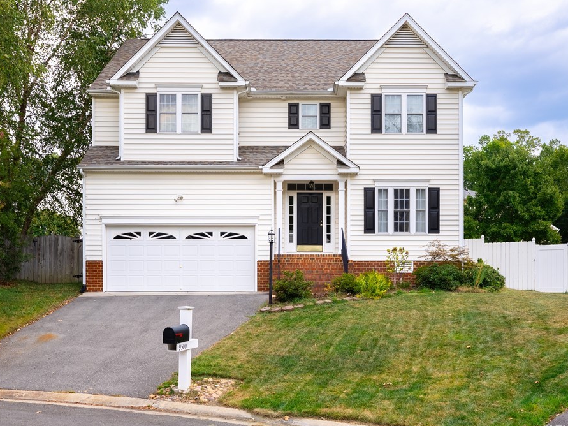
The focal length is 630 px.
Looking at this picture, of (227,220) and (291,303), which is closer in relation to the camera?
(291,303)

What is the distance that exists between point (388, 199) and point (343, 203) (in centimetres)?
144

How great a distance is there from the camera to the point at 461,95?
20.6m

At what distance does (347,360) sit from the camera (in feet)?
36.0

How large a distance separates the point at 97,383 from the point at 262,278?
9405 millimetres

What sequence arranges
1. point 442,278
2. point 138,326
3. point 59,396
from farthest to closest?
point 442,278 → point 138,326 → point 59,396

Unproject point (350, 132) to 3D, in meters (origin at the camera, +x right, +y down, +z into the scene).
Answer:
(2.16, -2.61, 20.43)

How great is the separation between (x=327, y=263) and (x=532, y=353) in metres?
9.06

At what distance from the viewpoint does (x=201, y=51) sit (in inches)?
804

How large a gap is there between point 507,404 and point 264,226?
1209cm

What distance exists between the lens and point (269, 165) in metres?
19.7

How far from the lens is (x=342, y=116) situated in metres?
21.8

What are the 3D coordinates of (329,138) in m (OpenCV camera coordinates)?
(1.56, -2.56, 21.74)

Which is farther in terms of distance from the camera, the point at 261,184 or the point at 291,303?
the point at 261,184

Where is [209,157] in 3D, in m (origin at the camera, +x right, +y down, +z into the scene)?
(-2.41, -1.80, 20.28)

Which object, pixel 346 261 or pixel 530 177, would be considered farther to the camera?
pixel 530 177

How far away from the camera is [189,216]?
64.9 ft

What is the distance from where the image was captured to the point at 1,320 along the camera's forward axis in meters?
15.2

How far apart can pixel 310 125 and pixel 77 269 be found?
1043 cm

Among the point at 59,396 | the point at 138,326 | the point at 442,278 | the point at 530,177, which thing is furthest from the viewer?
the point at 530,177

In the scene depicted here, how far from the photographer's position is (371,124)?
67.1ft

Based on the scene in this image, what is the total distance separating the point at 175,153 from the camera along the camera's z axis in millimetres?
20265

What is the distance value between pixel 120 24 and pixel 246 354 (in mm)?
19353
